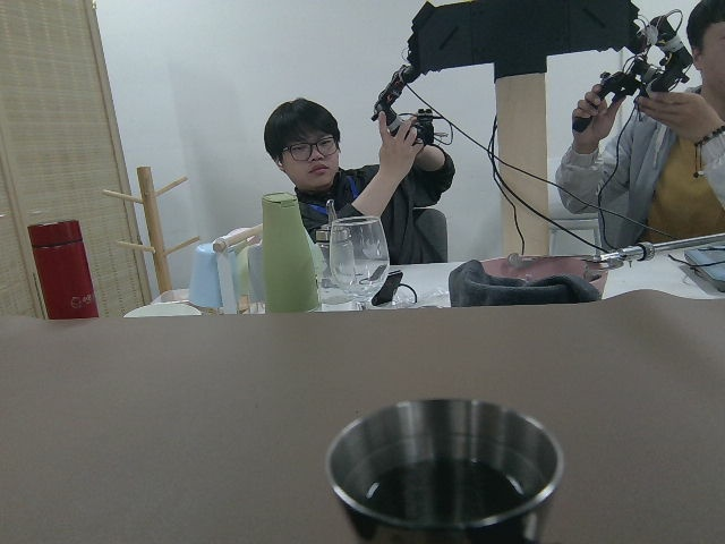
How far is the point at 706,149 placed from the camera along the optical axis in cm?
102.4

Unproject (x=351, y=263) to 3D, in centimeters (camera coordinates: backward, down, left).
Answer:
(-65.8, -1.4, 1.4)

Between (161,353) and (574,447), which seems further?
(161,353)

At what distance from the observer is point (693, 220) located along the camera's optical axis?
1.27m

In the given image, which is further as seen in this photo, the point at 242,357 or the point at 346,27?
the point at 346,27

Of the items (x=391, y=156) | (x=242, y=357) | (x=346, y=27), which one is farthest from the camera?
(x=346, y=27)

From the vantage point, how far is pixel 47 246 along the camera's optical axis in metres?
0.71

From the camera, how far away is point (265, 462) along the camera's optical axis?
319 mm

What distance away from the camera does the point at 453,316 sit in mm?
544

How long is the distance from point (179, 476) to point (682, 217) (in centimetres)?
135.1

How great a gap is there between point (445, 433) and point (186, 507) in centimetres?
21.5

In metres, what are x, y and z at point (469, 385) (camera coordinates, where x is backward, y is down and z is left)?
(-0.390, 0.082, -0.079)

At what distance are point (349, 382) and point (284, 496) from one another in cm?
14.0

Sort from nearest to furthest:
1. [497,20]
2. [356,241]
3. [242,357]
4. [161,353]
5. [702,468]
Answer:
[702,468] < [242,357] < [161,353] < [356,241] < [497,20]

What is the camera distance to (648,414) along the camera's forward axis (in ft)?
1.08

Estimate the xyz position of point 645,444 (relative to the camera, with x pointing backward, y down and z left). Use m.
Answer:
(-0.298, 0.096, -0.160)

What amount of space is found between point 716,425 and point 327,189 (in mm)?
1229

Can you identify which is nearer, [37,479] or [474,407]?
[474,407]

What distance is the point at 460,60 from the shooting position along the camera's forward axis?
107.5 cm

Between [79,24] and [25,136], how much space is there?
428mm

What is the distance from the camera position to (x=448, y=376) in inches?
16.07

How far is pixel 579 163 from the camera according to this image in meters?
1.30

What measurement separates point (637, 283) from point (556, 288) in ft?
1.40
